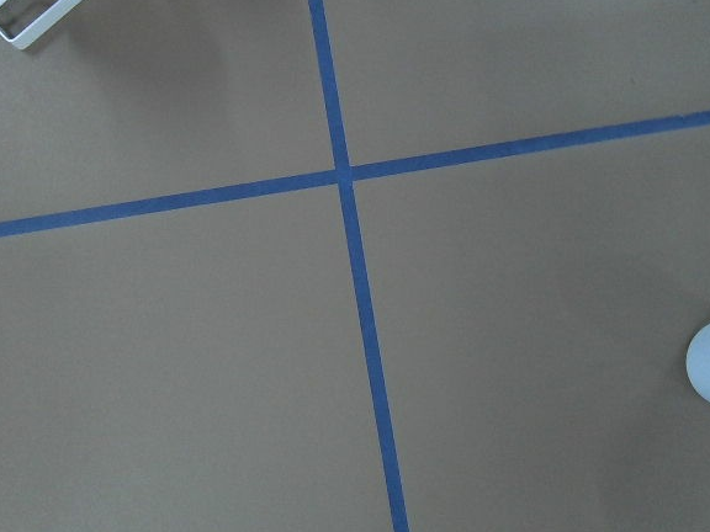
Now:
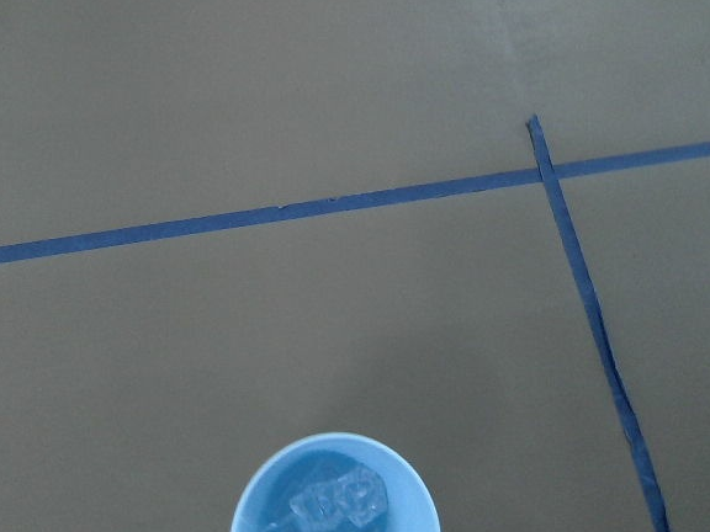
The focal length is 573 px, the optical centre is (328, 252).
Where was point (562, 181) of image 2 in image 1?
out of view
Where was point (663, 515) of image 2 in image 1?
out of view
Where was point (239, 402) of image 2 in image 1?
[660, 298]
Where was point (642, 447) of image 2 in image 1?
out of view
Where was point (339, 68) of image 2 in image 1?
out of view
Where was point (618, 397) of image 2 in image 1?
out of view
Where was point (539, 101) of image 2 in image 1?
out of view
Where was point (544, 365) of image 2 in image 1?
out of view
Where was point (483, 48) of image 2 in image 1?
out of view
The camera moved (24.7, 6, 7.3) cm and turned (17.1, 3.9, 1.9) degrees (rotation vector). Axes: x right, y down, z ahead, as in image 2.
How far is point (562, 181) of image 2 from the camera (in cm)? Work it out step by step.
Same point in image 1: out of view, so can't triangulate
Depth: about 35.4 cm
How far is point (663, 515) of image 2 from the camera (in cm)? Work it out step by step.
Same point in image 1: out of view, so can't triangulate
Depth: about 29.6 cm
